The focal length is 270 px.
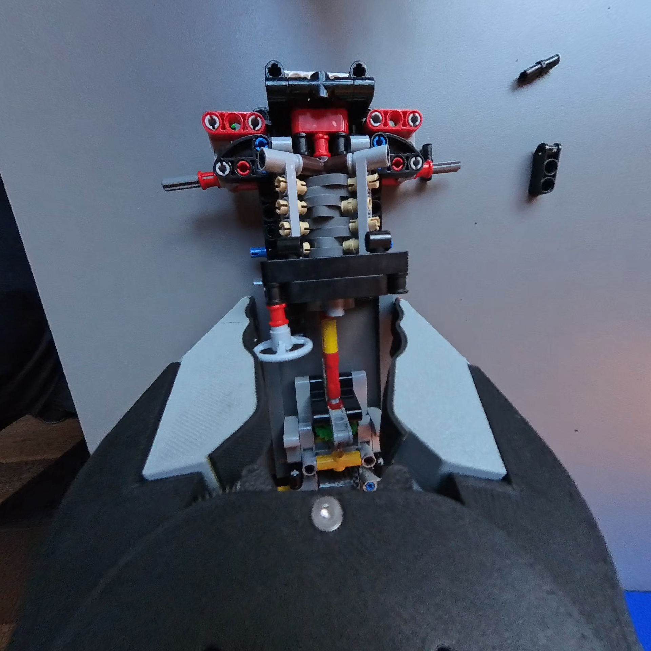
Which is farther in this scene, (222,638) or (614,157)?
(614,157)

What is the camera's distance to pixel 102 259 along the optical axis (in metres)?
0.144

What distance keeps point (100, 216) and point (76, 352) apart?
0.253 ft

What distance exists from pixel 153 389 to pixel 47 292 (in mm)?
125

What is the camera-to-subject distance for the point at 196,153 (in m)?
0.135

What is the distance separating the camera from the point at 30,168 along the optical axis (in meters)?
0.133

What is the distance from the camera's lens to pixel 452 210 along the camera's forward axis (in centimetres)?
14.4

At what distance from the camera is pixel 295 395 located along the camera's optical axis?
0.538 feet

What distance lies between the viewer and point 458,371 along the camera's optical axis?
0.088 metres

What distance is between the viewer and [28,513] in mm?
222

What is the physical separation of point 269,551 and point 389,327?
12.6 centimetres

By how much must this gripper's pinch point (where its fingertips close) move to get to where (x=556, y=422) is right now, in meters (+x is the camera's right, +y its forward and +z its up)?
(0.148, 0.022, -0.076)

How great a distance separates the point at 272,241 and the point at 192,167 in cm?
6.2

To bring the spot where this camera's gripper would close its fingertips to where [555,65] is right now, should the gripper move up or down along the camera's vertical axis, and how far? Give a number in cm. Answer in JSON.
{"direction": "up", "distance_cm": 10.7}

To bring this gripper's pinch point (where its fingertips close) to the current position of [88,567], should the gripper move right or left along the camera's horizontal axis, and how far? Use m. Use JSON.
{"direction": "left", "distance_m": 0.040}

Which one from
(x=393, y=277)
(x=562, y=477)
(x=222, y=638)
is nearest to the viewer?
(x=222, y=638)

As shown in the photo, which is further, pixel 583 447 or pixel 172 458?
pixel 583 447

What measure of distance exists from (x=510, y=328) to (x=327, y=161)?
0.447 ft

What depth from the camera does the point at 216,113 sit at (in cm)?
10.5

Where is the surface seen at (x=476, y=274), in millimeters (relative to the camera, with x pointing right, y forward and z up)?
(84, 152, 28)

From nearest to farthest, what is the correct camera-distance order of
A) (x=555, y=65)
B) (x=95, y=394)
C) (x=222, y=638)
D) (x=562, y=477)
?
1. (x=222, y=638)
2. (x=562, y=477)
3. (x=555, y=65)
4. (x=95, y=394)

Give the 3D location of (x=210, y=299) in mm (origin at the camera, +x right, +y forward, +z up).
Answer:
(-64, 151, 14)

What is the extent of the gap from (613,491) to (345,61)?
309 mm

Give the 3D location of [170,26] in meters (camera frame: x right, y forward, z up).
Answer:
(-0.069, 0.123, 0.134)

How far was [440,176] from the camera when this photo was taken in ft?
0.460

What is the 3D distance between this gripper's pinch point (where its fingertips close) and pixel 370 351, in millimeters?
41

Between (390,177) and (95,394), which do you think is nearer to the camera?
(390,177)
